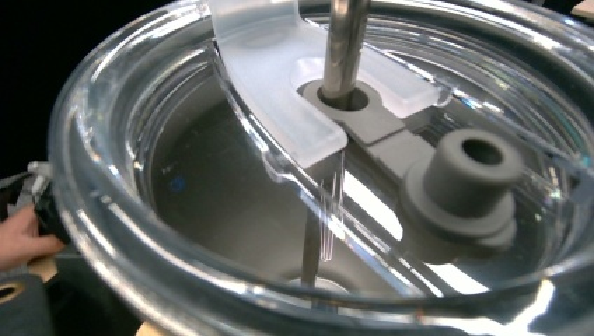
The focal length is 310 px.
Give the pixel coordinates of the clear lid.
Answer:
(294,168)

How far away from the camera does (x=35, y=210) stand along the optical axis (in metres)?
0.36
